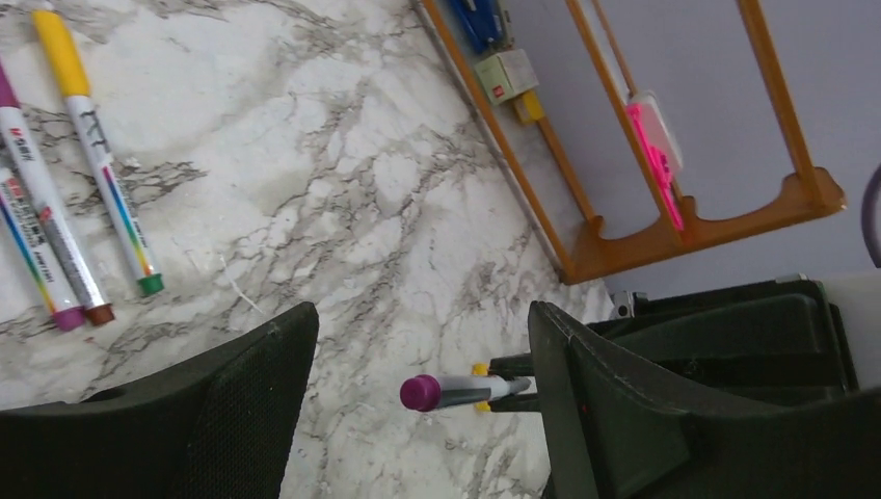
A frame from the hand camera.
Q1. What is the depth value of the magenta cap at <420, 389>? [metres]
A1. Looks like 0.131 metres.

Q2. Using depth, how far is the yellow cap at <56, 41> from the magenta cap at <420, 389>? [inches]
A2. Best guess: 9.4 inches.

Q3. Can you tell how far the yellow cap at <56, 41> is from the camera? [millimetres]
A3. Around 211 millimetres.

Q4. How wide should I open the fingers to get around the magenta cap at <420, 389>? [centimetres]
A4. Probably around 1.2 centimetres.

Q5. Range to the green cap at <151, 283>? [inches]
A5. 8.4 inches from the camera.

